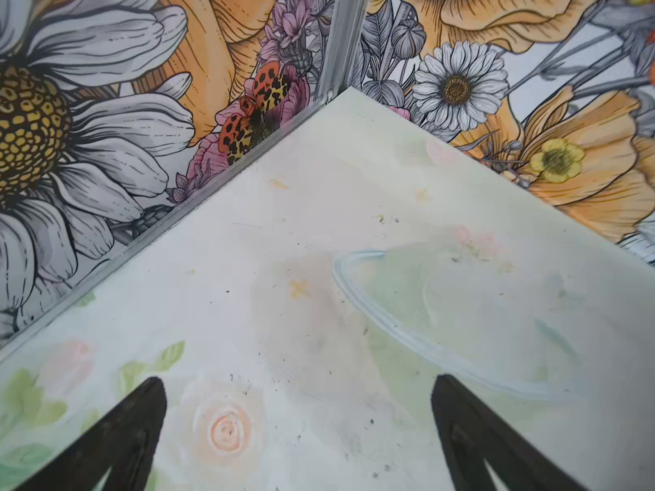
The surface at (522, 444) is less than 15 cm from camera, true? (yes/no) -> yes
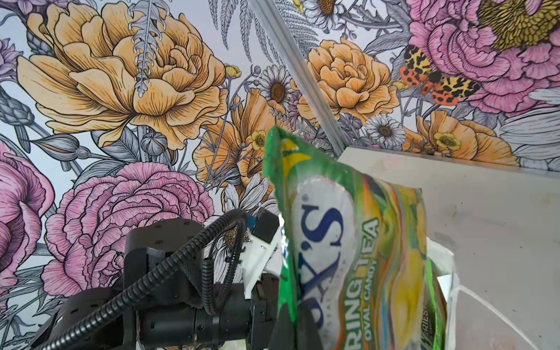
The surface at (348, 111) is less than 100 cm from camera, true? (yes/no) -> yes
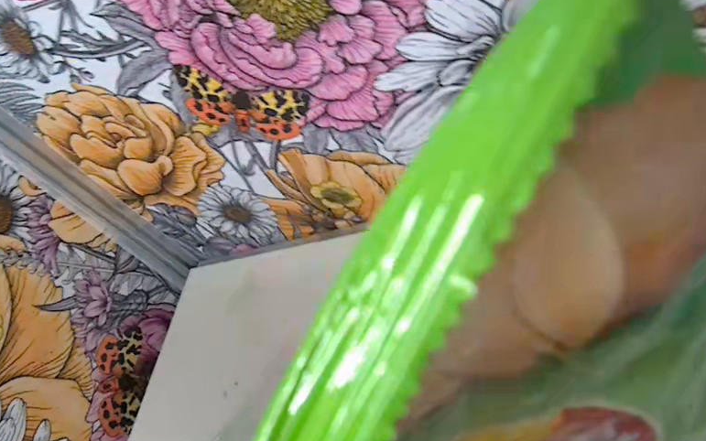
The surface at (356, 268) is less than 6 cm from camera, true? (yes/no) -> no
